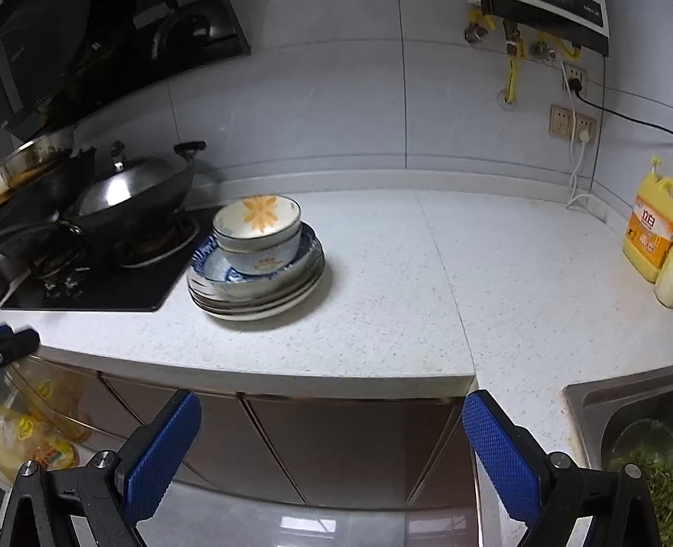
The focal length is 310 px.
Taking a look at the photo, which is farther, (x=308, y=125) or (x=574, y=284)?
(x=308, y=125)

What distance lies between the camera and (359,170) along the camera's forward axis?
28.94 inches

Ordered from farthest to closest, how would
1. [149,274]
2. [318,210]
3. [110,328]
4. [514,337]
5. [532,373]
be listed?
[318,210], [149,274], [110,328], [514,337], [532,373]

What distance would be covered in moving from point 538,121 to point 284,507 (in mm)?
1346

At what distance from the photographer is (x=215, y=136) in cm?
69.9

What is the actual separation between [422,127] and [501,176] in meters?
0.24

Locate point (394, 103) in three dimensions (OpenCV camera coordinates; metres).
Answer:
(0.135, -0.397, 0.636)

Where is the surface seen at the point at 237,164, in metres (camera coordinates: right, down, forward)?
(-0.252, -0.287, 0.743)

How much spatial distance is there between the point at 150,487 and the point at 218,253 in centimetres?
40.0

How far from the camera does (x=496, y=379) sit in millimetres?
282

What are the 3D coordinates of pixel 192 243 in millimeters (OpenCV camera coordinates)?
(-287, -64, 577)

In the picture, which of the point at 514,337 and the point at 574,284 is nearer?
the point at 514,337

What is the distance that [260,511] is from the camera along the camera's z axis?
769 mm

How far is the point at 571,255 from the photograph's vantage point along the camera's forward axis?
0.47 meters

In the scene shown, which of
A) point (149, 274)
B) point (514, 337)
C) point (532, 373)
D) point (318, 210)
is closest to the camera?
point (532, 373)

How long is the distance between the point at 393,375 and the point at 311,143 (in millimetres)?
595

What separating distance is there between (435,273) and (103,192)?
593 mm

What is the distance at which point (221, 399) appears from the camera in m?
0.38

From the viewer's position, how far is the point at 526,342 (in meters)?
0.32

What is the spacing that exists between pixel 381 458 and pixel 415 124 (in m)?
0.71

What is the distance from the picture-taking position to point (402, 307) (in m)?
0.39

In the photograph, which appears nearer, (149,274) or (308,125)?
(149,274)

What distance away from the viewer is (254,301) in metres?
0.35
